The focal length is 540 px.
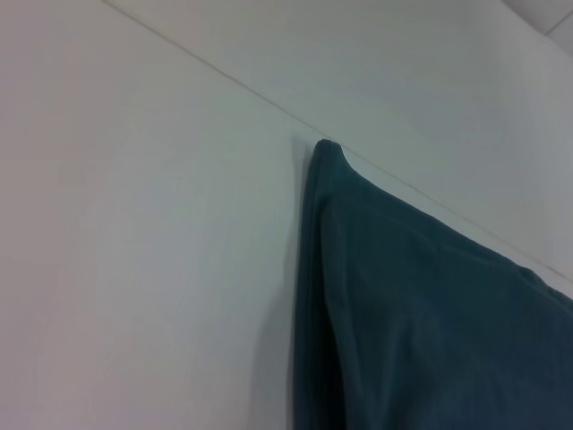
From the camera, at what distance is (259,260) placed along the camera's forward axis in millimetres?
248

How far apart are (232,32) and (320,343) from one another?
20.5 centimetres

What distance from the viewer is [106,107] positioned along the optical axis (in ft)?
0.805

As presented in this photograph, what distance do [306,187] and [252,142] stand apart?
3.8 cm

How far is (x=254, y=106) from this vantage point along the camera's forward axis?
0.313m

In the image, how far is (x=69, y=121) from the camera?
0.750 feet

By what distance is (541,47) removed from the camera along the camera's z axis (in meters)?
0.808

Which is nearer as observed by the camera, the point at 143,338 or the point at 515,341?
the point at 143,338

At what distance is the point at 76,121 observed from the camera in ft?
0.758

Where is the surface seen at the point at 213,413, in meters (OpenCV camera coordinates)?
(-0.024, 0.069, 0.194)

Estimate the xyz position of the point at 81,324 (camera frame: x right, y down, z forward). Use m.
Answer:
(-0.066, 0.036, 0.184)

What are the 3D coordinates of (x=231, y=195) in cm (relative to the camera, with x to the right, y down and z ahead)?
(-2.4, -1.1, 26.1)

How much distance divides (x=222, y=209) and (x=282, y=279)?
4.3 cm

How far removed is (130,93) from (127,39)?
0.038 metres

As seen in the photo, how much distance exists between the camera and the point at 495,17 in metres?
0.756

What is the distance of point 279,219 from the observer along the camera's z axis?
272mm

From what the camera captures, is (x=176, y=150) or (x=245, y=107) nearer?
(x=176, y=150)

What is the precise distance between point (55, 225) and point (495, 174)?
0.368 m

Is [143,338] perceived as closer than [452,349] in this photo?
Yes

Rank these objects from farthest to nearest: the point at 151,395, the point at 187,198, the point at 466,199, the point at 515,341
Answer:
the point at 466,199 → the point at 515,341 → the point at 187,198 → the point at 151,395

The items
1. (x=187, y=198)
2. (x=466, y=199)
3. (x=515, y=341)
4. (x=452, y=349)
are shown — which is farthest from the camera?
(x=466, y=199)

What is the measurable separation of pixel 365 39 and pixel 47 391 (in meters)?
0.380

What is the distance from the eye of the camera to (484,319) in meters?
0.323
